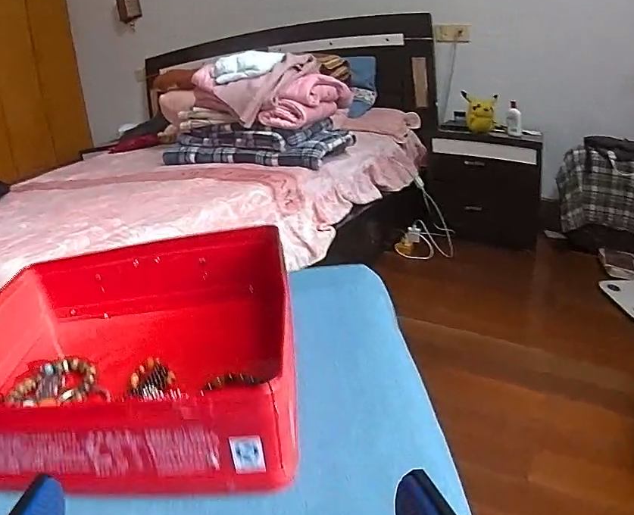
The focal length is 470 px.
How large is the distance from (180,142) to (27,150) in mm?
2304

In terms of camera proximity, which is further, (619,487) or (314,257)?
(314,257)

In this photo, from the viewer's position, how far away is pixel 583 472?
798 mm

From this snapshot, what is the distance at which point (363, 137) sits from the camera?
1.884 meters

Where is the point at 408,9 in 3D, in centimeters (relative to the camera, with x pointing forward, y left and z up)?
(212.2, -51.3, 128.0)

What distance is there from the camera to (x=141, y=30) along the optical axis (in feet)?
9.588

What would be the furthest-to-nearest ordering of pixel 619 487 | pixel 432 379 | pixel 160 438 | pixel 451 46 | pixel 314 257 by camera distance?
1. pixel 451 46
2. pixel 314 257
3. pixel 432 379
4. pixel 619 487
5. pixel 160 438

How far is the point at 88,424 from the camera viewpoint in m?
0.190

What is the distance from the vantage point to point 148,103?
10.312ft

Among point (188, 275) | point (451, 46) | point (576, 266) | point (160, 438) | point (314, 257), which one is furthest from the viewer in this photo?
point (451, 46)

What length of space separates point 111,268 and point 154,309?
5.7cm

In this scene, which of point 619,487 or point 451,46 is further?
point 451,46

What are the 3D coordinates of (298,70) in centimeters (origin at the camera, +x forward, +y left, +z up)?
(137.9, 3.5, 58.9)

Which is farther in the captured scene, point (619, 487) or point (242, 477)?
point (619, 487)

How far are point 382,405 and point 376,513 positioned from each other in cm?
8.5

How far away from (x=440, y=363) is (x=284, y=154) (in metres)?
0.743

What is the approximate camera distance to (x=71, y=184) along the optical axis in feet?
5.142

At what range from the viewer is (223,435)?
7.79 inches

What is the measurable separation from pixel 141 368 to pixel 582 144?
228.0cm

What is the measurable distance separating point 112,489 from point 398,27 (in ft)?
7.890

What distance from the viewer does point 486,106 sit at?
181.9 cm

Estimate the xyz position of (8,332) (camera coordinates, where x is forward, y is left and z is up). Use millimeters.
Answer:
(333, 262, -55)

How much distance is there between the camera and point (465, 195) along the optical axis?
6.352 feet
